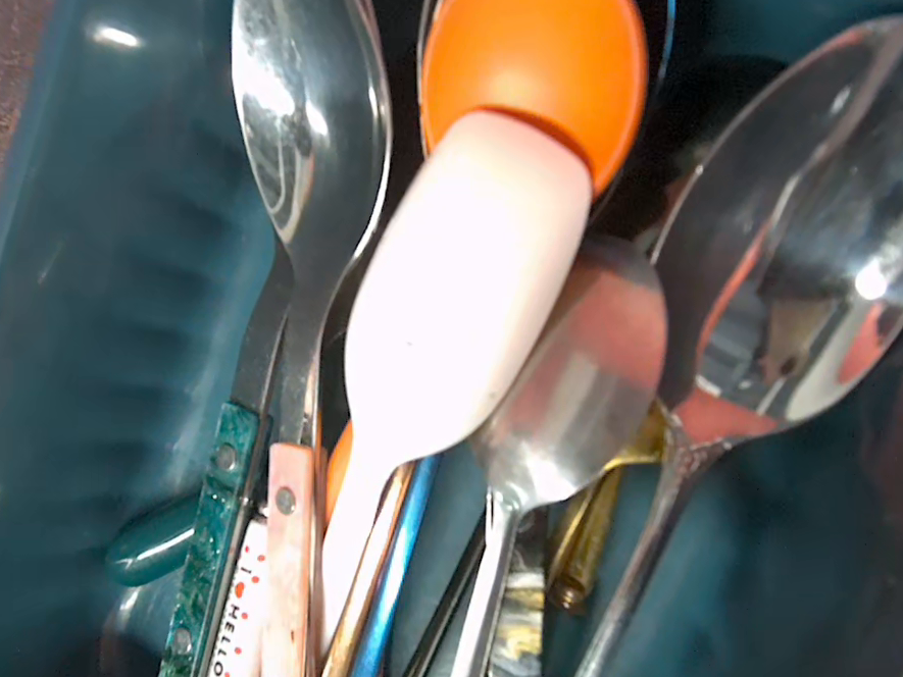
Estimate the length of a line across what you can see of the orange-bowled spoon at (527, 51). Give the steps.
True span ~ 4.0 cm
Edges: (432, 29), (649, 80)
Span in pixels = sqrt((649 - 432)**2 + (80 - 29)**2) = 223 px
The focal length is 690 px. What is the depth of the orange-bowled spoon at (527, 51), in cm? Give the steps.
Distance = focal length * true span / span in pixels = 690 * 4.0 / 223 = 12.4 cm
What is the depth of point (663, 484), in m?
0.14
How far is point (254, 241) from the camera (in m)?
0.18
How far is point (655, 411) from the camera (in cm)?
13.3
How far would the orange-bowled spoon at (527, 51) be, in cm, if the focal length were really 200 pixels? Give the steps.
Distance = focal length * true span / span in pixels = 200 * 4.0 / 223 = 3.6 cm
